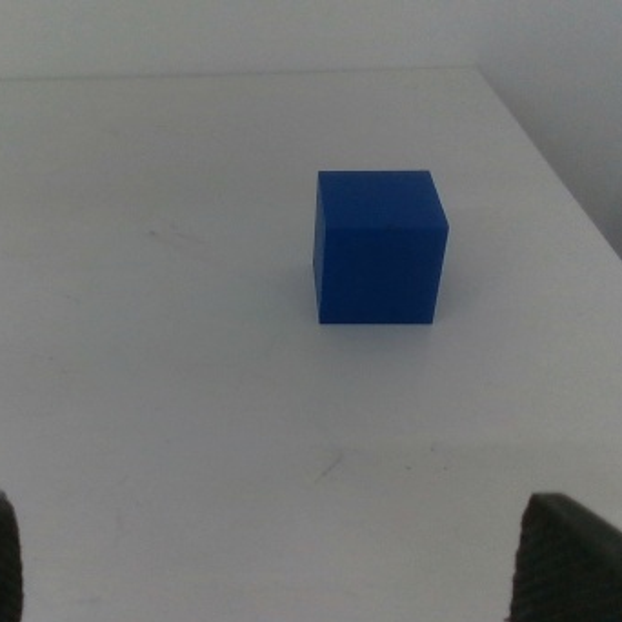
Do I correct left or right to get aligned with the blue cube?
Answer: right
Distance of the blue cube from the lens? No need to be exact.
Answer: 34 centimetres
